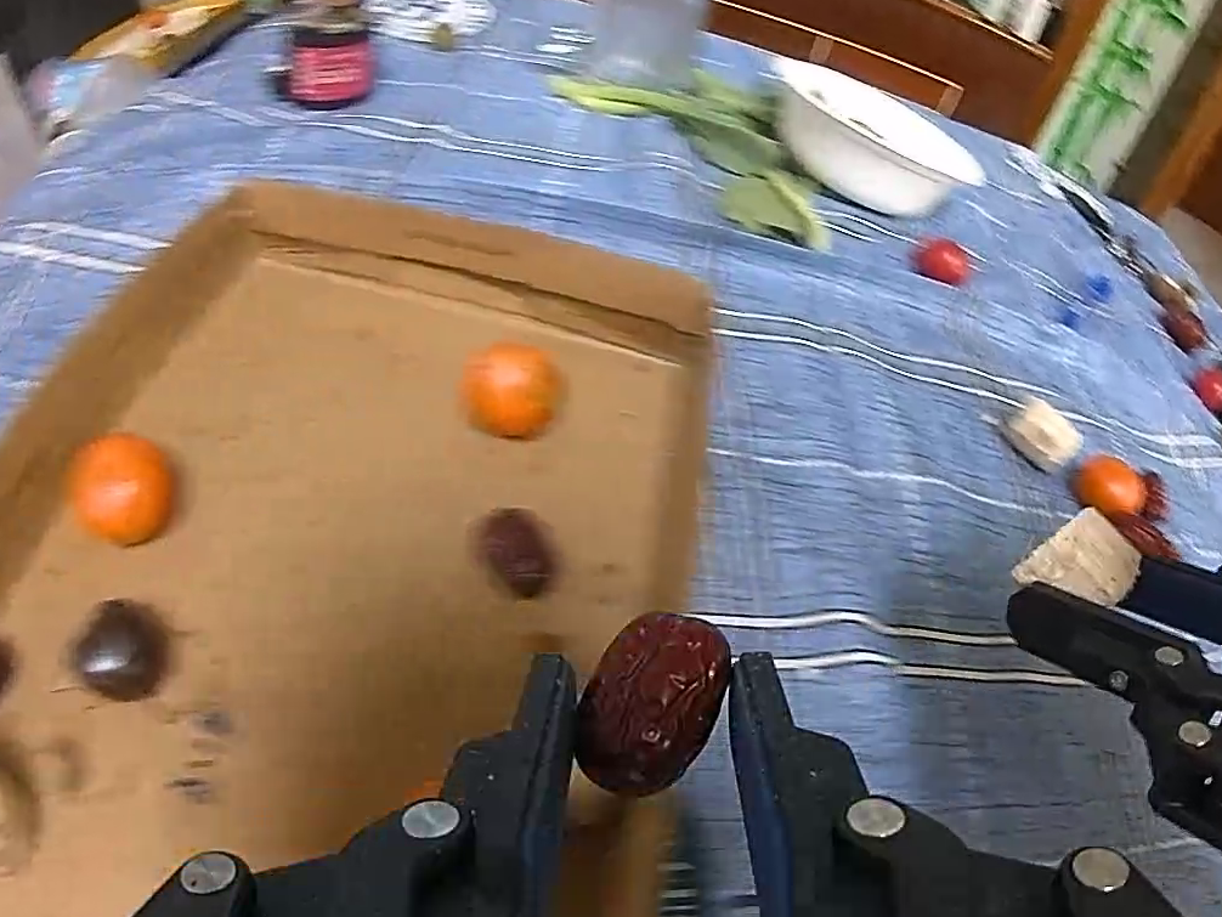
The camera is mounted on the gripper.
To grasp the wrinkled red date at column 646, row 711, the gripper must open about 2.1 centimeters.
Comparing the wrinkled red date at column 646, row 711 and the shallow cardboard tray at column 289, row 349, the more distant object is the shallow cardboard tray.
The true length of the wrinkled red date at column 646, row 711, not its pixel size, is 3.1 centimeters.
